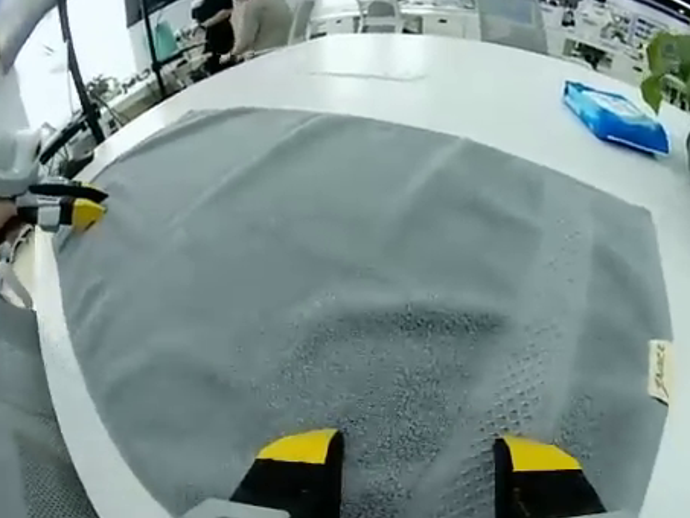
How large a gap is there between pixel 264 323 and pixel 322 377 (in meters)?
0.04

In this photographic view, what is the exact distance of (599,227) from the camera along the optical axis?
0.17 metres

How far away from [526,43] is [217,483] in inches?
75.19

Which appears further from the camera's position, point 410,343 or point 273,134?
point 273,134

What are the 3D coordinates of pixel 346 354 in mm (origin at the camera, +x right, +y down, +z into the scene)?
(0, 40, 130)

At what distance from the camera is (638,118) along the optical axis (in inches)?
9.72

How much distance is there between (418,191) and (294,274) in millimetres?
99

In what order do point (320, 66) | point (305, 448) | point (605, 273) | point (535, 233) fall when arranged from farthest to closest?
point (320, 66), point (535, 233), point (605, 273), point (305, 448)

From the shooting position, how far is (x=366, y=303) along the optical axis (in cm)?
14.6

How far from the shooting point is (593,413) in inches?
3.47

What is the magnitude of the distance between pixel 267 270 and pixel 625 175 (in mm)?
323

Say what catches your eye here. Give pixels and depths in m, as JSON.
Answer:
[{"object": "blue flat packet", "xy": [614, 116], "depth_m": 0.249}, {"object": "small cream label tag", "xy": [658, 374], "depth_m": 0.089}]

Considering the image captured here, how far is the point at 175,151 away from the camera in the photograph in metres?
0.35

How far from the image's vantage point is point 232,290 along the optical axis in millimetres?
168

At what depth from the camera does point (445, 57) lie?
566 mm

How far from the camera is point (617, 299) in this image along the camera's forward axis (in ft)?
0.41

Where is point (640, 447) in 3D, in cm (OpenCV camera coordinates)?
(11.5, 7.6, 7.0)
